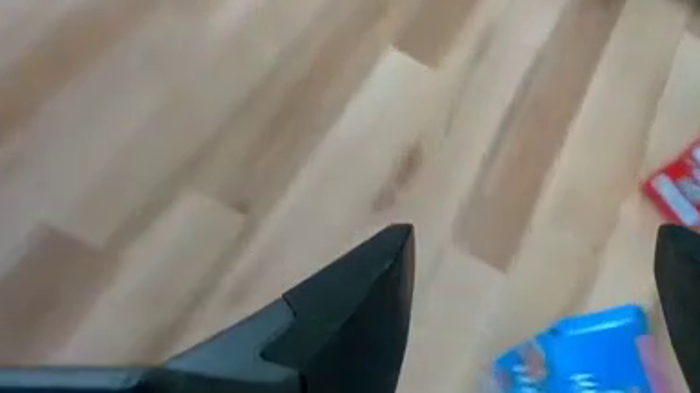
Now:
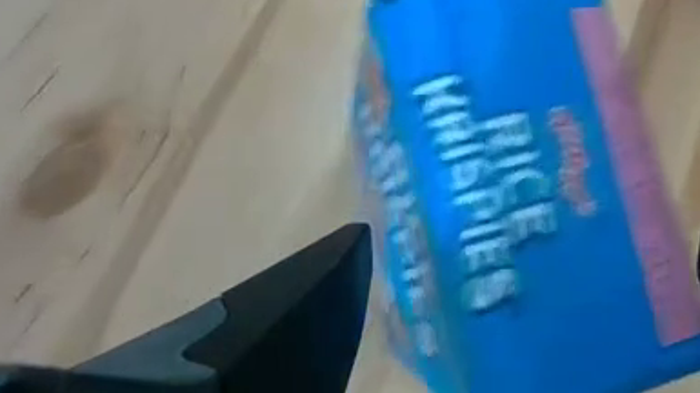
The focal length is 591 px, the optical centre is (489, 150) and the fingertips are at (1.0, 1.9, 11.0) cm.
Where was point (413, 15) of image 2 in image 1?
[568, 345]
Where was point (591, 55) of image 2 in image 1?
[646, 360]
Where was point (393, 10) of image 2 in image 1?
[558, 340]
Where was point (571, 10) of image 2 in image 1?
[635, 337]
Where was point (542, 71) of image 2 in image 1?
[626, 369]
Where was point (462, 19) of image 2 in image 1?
[590, 346]
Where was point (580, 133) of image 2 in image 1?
out of view
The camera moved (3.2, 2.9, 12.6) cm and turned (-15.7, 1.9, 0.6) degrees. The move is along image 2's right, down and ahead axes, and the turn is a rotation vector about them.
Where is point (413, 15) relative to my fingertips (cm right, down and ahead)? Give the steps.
In image 1: (568, 345)
Lens distortion: small
Without the rotation = (568, 345) rotated by (15.7, -1.9, -0.6) degrees = (546, 175)
Disparity in y = 175 - 15 = 160 px
Pixels from centre = 175 - 150 = 25 px
Depth = (focal length * move down - pixels from centre * move ahead) / disparity = (591 * 2.9 - 25 * 12.6) / 160 = (1713.9 - 315) / 160 = 1398.9 / 160 = 8.7 cm
Right of the camera = (x - centre x) * depth / focal length = (413 - 489) * 8.7 / 591 = -1.1 cm
Down from the camera = (y - centre y) * depth / focal length = (15 - 150) * 8.7 / 591 = -2.0 cm
From the fingertips = (right, down, depth) - fingertips = (-1.1, -2.0, 8.7) - (1.0, 1.9, 11.0) = (-2.1, -3.9, -2.3) cm
Would the fingertips close on that exact spot? no
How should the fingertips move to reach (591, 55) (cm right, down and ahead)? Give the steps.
In image 1: (646, 360)
Lens distortion: small
Without the rotation = (646, 360) rotated by (15.7, -1.9, -0.6) degrees = (618, 188)
Disparity in y = 188 - 55 = 133 px
Pixels from centre = 188 - 150 = 38 px
Depth = (focal length * move down - pixels from centre * move ahead) / disparity = (591 * 2.9 - 38 * 12.6) / 133 = (1713.9 - 478.8) / 133 = 1235.1 / 133 = 9.3 cm
Right of the camera = (x - centre x) * depth / focal length = (591 - 489) * 9.3 / 591 = 1.6 cm
Down from the camera = (y - centre y) * depth / focal length = (55 - 150) * 9.3 / 591 = -1.5 cm
From the fingertips = (right, down, depth) - fingertips = (1.6, -1.5, 9.3) - (1.0, 1.9, 11.0) = (0.6, -3.4, -1.7) cm
Would the fingertips close on that exact spot? no
